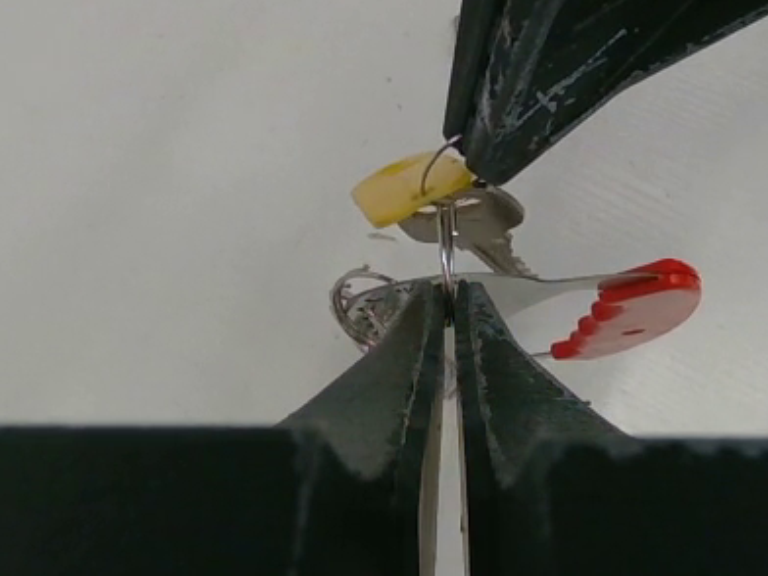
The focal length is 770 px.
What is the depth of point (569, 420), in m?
0.08
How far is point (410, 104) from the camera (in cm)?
39.7
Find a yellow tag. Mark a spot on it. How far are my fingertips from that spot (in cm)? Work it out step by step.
Where the fingertips would meet: at (455, 296), depth ~ 14.9 cm
Yellow tag: at (386, 196), depth ~ 14.5 cm
Forward = object depth - fingertip depth = 14.5 - 14.9 = -0.4 cm
Right of the fingertips ~ -1.3 cm
Down from the fingertips ~ -1.9 cm
Distance = sqrt(forward**2 + right**2 + down**2) = sqrt((-0.4)**2 + (-1.3)**2 + (-1.9)**2) = 2.3 cm
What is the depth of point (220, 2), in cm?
42.5
